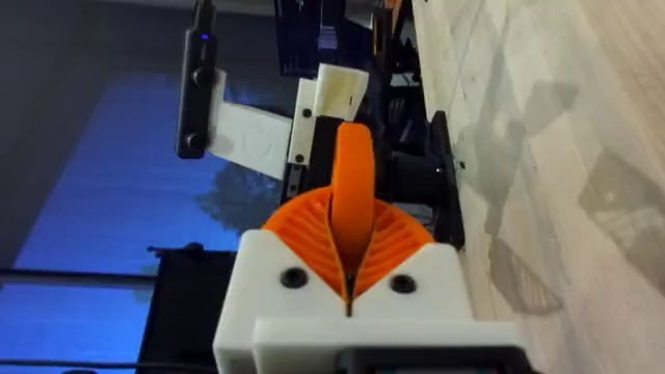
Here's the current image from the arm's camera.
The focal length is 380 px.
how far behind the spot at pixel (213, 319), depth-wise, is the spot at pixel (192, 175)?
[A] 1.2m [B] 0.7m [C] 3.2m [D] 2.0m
B
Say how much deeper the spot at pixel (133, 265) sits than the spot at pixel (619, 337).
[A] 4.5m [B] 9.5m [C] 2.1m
C
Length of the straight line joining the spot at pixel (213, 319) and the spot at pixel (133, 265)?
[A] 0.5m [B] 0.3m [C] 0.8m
C
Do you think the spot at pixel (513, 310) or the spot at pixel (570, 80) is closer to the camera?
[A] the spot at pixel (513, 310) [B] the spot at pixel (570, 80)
B
